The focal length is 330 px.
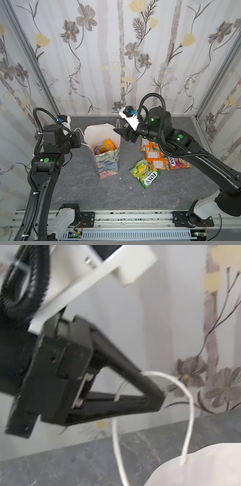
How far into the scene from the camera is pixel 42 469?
675mm

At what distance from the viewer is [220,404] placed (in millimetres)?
788

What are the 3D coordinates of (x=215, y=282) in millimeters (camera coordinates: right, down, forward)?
(177, -149, 633)

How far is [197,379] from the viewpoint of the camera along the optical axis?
741 mm

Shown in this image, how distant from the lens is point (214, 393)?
0.772 meters

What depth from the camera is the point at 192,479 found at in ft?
1.055

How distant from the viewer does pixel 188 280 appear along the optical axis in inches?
24.64

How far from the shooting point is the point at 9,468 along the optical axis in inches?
27.09

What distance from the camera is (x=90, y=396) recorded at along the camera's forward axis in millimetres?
291

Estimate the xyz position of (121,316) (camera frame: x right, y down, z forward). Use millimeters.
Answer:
(8, -81, 647)

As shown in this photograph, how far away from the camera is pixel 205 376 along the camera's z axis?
0.743m

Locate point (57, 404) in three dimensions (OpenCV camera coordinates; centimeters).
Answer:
(-3.7, 2.4, 24.6)

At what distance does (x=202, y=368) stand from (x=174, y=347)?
8.5 cm

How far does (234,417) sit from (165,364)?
0.195 metres
